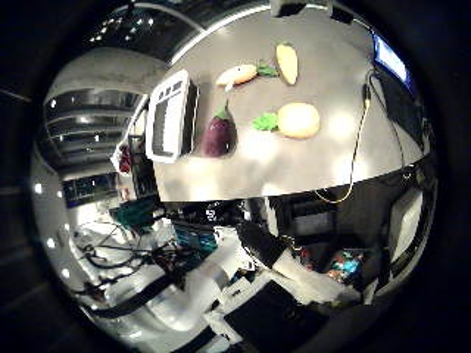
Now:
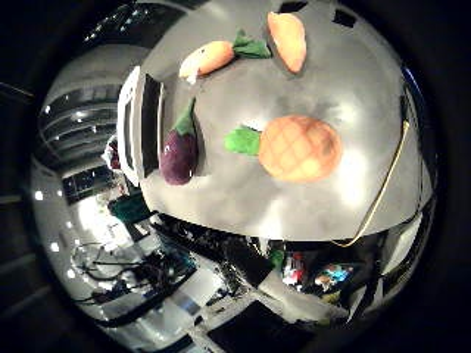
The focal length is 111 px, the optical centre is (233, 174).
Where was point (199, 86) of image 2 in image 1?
[232, 91]
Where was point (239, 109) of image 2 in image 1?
[260, 106]
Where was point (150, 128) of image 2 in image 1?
[188, 119]
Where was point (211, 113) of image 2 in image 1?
[241, 109]
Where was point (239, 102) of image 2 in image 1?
[260, 102]
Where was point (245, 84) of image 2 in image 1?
[263, 92]
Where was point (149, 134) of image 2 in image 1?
[187, 123]
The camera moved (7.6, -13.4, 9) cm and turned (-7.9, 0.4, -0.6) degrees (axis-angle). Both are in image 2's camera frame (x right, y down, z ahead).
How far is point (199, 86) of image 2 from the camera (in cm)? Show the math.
Match in image 1: (232, 91)
Lens distortion: too large to triangulate
Depth by eye ~ 22.1 cm
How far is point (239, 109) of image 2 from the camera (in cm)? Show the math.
Match in image 1: (260, 106)
Lens distortion: too large to triangulate
Depth by eye ~ 19.4 cm
